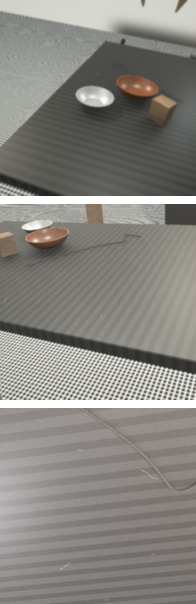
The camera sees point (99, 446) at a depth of 38 centimetres.
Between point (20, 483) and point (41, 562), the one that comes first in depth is point (20, 483).
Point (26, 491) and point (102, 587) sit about 20 centimetres from each other.
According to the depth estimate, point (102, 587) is 51 centimetres from the camera.
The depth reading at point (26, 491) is 42 centimetres.
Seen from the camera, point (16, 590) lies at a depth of 51 centimetres.
